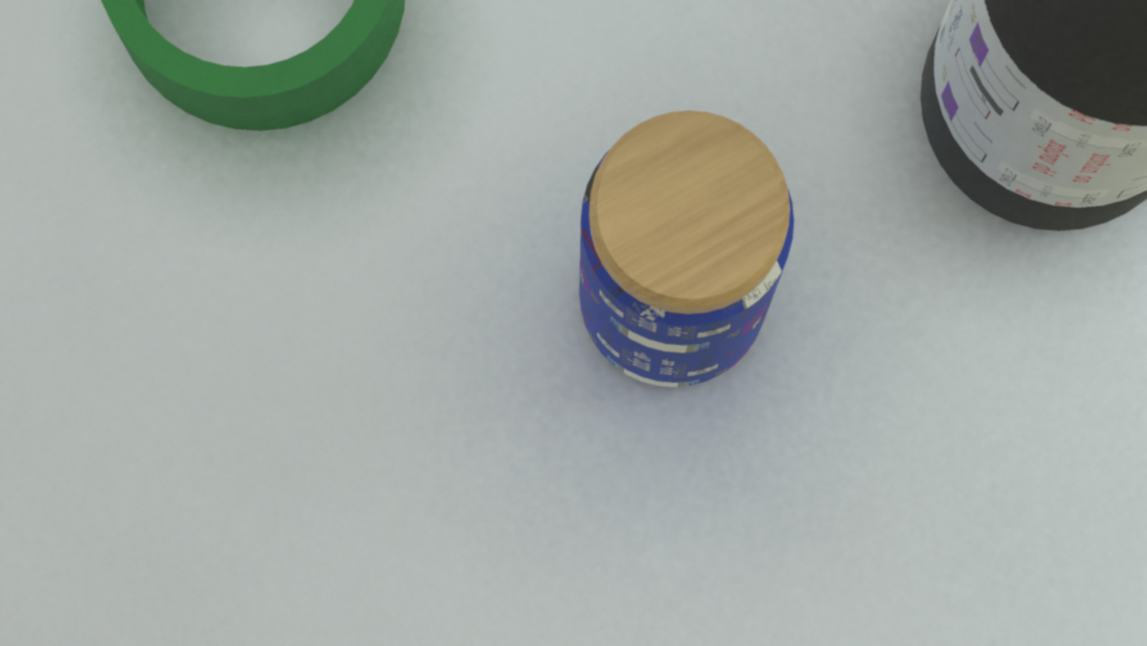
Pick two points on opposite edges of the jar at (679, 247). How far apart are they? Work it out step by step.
True size ≈ 5.9 cm
Edge pixels: (580, 246), (789, 250)
Size in the image = √((789 - 580)² + (250 - 246)²) = 209 px
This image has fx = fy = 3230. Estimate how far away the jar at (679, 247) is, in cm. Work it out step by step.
Distance = focal length × true size / size in the image = 3230 × 5.9 / 209 = 91.2 cm
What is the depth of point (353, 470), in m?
1.026
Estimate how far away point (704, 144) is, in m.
0.890
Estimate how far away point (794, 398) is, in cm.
103.0
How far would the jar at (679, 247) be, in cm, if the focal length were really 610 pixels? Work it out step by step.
Distance = focal length × true size / size in the image = 610 × 5.9 / 209 = 17.2 cm
